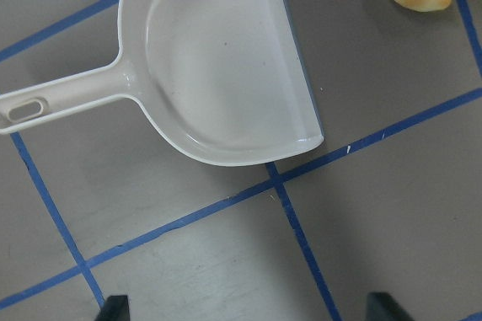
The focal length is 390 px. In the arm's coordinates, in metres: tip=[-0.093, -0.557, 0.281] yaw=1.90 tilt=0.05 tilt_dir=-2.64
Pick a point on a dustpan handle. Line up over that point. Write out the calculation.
Dustpan handle: at (8, 113)
Spot straight below the gripper: (237, 198)
Offset right in the picture ≈ -0.200 m
Offset up in the picture ≈ 0.089 m
Picture right, in the arm's axes = (cos(yaw), sin(yaw)) = (cos(1.90), sin(1.90)) = (-0.323, 0.946)
Picture up, in the arm's axes = (-sin(yaw), cos(yaw)) = (-0.946, -0.323)
Move = offset right × picture right + offset up × picture up = -0.200 × (-0.323, 0.946) + 0.089 × (-0.946, -0.323) = (-0.020, -0.218) m
Target = tip + move = (-0.093, -0.557) + (-0.020, -0.218) = (-0.113, -0.775) m
Distance to move = √((-0.020)² + (-0.218)²) = 0.219 m
Already lined up (within 0.02 m)? 0.219 ≥ 0.02, so no
